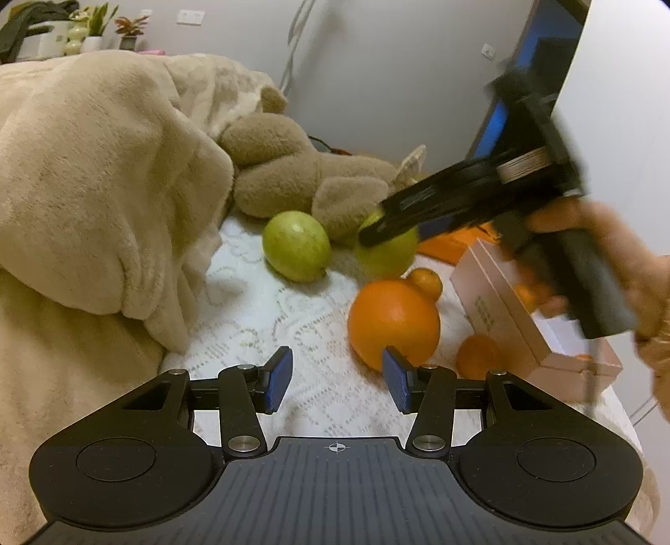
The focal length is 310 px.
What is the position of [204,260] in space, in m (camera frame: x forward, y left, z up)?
(0.257, 0.114, 0.014)

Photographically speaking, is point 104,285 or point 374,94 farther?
point 374,94

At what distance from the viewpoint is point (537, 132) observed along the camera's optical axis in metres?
0.136

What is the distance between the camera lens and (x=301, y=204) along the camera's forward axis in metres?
0.313

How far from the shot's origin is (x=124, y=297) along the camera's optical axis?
0.441 feet

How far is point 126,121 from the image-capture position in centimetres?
11.0

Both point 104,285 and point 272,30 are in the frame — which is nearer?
point 104,285

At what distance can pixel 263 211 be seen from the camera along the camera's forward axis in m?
0.314

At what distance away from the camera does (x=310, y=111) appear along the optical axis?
1612 mm

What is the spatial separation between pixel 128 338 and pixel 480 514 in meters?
0.189

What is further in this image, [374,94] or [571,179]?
[374,94]

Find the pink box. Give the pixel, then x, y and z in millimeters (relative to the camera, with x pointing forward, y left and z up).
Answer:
(502, 323), at (278, -165, -45)

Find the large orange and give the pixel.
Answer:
(393,320)

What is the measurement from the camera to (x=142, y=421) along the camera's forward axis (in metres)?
0.060

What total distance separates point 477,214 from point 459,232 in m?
0.234

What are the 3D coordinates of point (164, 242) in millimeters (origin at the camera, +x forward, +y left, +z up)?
(161, 99, 20)

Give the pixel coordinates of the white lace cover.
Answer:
(260,315)

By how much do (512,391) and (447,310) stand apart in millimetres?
266

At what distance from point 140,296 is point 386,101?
1.834m

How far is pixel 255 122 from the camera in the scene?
0.289 meters
